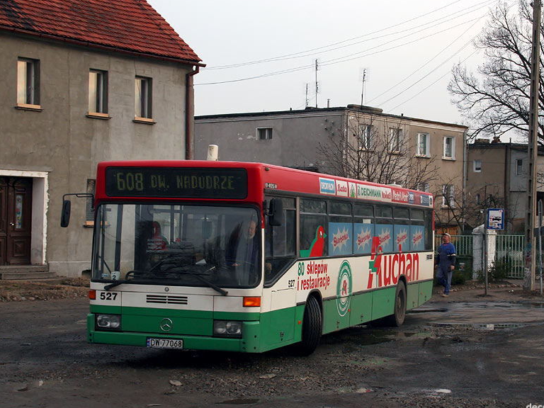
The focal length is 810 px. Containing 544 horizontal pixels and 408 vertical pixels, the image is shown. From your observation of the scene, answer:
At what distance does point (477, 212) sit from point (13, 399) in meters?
41.0

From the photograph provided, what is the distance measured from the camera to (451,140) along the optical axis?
160 feet

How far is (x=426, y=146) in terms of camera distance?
4703 centimetres

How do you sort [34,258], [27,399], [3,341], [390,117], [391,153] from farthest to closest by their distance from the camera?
[390,117]
[391,153]
[34,258]
[3,341]
[27,399]

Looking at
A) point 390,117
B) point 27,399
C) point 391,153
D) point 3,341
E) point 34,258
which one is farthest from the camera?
point 390,117

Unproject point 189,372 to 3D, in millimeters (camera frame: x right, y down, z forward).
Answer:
(-1000, 2039, 9887)

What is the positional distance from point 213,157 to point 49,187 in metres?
14.4

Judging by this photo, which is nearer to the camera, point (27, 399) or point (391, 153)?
point (27, 399)

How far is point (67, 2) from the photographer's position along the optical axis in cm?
2637

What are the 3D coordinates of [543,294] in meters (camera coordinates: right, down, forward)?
(8.26, 2.75, 24.66)

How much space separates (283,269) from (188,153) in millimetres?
18356

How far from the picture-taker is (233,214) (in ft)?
32.6

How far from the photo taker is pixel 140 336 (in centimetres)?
998

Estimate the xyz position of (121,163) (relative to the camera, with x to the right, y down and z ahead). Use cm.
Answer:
(-192, -52, 1042)

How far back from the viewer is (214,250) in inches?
388

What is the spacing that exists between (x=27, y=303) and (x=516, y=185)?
52745mm

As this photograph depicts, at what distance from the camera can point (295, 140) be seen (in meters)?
43.1

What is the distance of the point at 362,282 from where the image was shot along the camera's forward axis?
44.6 ft

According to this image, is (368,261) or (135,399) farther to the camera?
(368,261)

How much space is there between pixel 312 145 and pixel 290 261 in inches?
1251

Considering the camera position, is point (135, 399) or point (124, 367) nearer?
point (135, 399)

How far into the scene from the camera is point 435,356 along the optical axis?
11.7 metres

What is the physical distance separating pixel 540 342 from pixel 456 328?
235 cm
